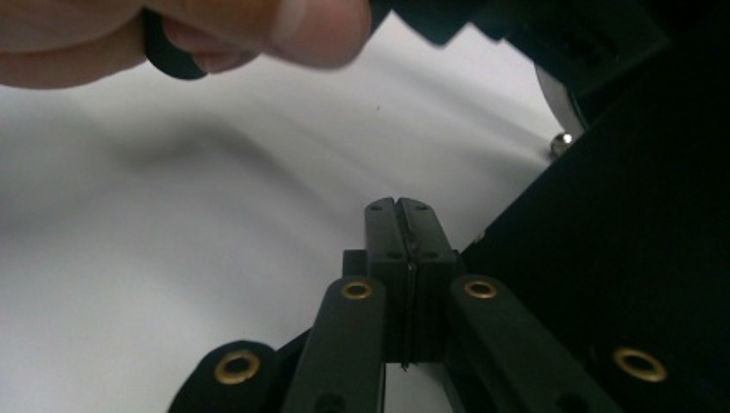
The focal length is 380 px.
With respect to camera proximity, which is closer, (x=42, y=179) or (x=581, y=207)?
(x=581, y=207)

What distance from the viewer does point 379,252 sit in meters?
0.081

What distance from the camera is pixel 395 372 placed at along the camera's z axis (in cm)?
9.7

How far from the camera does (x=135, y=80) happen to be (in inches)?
7.21

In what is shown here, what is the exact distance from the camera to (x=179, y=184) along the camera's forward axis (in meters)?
0.145

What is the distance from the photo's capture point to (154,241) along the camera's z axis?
0.424ft

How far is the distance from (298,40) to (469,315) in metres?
0.059

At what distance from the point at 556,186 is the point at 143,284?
12.3 centimetres

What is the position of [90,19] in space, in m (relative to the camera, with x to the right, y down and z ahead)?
(-0.059, -0.040, 0.080)

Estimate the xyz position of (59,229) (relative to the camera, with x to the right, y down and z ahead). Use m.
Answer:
(-0.106, 0.008, 0.129)

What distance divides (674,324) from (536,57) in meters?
0.068

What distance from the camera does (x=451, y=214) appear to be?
146 mm

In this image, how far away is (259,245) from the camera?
13.2 cm

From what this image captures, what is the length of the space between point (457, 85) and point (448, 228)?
9.5cm

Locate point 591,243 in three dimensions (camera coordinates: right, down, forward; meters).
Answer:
(0.049, 0.008, 0.080)

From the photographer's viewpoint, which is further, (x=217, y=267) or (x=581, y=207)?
(x=217, y=267)

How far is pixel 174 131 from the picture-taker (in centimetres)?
16.3

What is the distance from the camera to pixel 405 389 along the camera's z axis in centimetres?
10.2

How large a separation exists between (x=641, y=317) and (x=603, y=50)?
62mm

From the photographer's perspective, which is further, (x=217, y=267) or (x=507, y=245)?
(x=217, y=267)

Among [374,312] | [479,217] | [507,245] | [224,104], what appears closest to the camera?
[374,312]

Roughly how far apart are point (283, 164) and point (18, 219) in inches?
3.70

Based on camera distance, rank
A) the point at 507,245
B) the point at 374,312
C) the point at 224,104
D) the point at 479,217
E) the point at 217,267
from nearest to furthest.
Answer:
the point at 374,312, the point at 507,245, the point at 217,267, the point at 479,217, the point at 224,104
